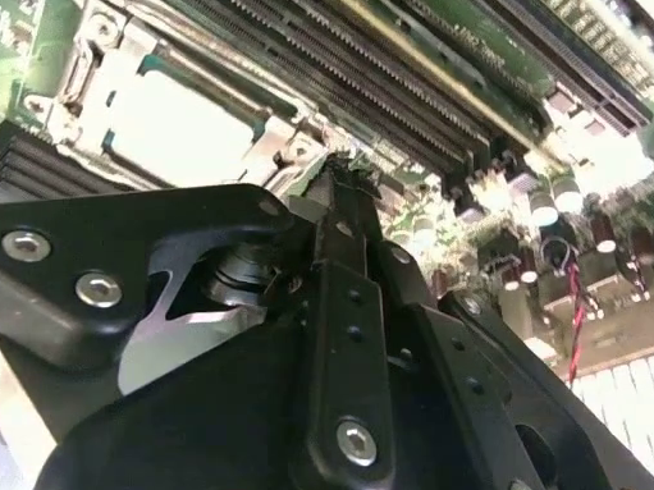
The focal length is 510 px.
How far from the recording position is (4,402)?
6.6 centimetres

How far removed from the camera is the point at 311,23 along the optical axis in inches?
5.32

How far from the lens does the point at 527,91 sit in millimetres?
145

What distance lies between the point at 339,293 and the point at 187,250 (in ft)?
0.09

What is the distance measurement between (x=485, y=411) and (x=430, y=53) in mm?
95

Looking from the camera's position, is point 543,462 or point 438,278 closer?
point 543,462

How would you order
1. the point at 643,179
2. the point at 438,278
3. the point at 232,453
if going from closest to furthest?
the point at 232,453 → the point at 643,179 → the point at 438,278

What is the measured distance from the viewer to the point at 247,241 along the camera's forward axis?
106mm

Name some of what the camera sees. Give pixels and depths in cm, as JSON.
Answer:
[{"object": "cpu", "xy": [175, 124], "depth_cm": 16.1}, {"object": "dark linkage", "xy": [342, 177], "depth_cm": 15.6}, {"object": "cover", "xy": [92, 68], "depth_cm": 15.1}]

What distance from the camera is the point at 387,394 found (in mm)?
74

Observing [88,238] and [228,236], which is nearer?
[88,238]

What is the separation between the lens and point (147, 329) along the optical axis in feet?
0.29

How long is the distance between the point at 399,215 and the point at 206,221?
108 mm

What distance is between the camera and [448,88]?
0.14 meters

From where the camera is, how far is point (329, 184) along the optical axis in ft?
0.50

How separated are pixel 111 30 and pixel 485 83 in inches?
4.22

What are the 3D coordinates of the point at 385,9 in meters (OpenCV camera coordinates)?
(0.015, -0.061, 0.129)

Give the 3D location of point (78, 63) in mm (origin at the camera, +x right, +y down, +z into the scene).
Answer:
(-77, -56, 150)
